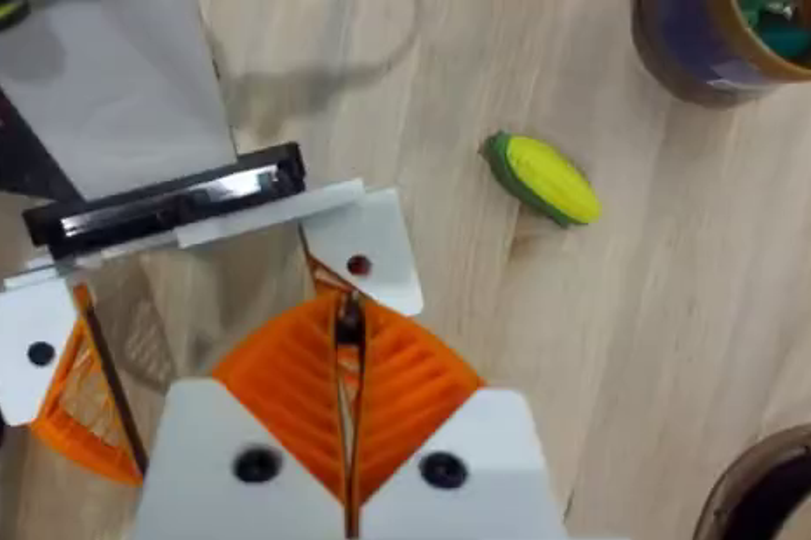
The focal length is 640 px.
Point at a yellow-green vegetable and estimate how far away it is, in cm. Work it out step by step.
Location: (545, 178)
Opposite edges: (489, 138), (598, 219)
Apparent size = sqrt((598 - 489)**2 + (219 - 138)**2) = 136 px
True size ~ 9.3 cm
Distance from the camera = focal length * true size / apparent size = 640 * 9.3 / 136 = 43.8 cm
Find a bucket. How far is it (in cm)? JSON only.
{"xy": [742, 44], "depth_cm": 36.1}
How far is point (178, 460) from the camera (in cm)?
14.4
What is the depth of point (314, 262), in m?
0.26
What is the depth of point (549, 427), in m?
0.47
